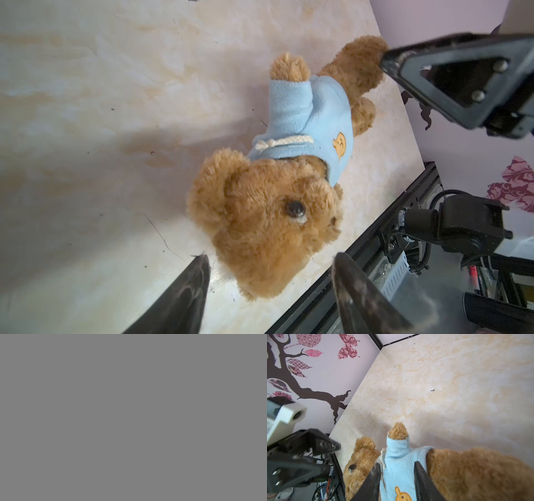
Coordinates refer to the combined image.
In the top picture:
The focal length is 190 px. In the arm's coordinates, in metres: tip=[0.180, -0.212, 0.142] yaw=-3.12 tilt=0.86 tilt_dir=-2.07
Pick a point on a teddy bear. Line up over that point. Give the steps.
Teddy bear: at (260, 216)
Going straight down, the gripper lands at: (233, 250)
Error right in the picture ≈ 0.016 m
Error up in the picture ≈ 0.022 m
Picture right, in the arm's axes = (cos(yaw), sin(yaw)) = (cos(-3.12), sin(-3.12)) = (-1.000, -0.022)
Picture up, in the arm's axes = (-sin(yaw), cos(yaw)) = (0.022, -1.000)
Move = error right × picture right + error up × picture up = 0.016 × (-1.000, -0.022) + 0.022 × (0.022, -1.000) = (-0.016, -0.022) m
Goal = tip + move = (0.180, -0.212) + (-0.016, -0.022) = (0.164, -0.234) m
Length of the move = √((-0.016)² + (-0.022)²) = 0.027 m
Lined up already (within 0.02 m)? 0.027 ≥ 0.02, so no
